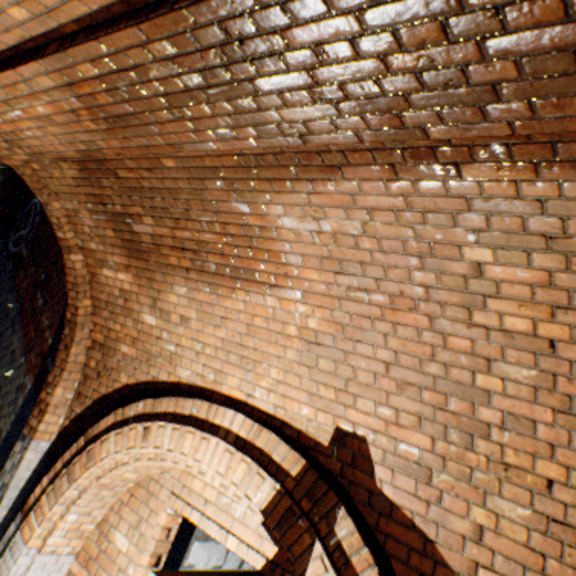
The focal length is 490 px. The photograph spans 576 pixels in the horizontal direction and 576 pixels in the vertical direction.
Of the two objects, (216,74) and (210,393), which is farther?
(210,393)

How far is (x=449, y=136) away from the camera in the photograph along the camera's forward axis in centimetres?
173

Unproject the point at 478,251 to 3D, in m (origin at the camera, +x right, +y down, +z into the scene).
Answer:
(0.91, -0.18, 2.26)

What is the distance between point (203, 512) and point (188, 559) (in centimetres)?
119

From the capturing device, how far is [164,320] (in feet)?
15.2

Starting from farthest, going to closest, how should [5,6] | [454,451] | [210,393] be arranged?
1. [210,393]
2. [454,451]
3. [5,6]

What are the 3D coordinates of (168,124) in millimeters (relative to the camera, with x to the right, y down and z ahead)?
(-631, -882, 2555)

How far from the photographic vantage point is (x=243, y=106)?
2.09 meters

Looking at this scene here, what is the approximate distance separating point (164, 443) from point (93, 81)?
9.31ft

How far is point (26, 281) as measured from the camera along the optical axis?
7.60 meters

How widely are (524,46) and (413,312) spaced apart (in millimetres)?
1715

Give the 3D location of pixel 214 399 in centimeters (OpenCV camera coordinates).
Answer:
(-59, 88, 422)

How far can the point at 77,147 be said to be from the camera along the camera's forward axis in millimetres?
3498

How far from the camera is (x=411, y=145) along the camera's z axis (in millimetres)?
2023

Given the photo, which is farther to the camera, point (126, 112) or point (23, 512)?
point (23, 512)

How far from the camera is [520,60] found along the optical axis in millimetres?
1273

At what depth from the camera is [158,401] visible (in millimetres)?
4476

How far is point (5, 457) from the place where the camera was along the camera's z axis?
601 centimetres

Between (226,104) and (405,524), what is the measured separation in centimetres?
257

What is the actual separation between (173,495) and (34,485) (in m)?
1.88

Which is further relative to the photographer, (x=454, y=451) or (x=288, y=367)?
(x=288, y=367)

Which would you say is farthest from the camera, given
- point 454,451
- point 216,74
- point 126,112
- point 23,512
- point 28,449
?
point 28,449

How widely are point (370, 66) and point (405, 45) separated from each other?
6.7 inches
